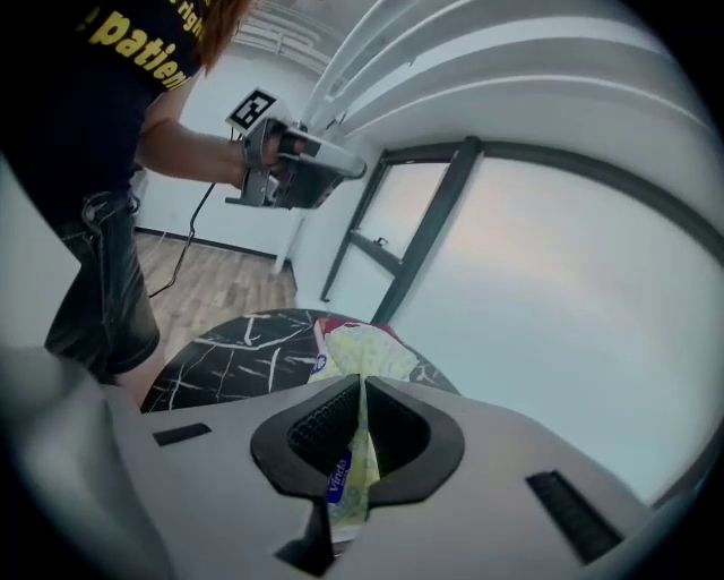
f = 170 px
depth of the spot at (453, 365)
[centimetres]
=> 75.1 centimetres.
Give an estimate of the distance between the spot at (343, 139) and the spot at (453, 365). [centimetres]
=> 242.6 centimetres.
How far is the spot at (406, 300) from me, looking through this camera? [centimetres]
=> 105.9 centimetres.
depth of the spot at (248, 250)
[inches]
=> 91.6 inches.
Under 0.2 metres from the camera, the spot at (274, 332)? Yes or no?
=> No.
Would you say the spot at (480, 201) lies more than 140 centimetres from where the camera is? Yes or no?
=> No.
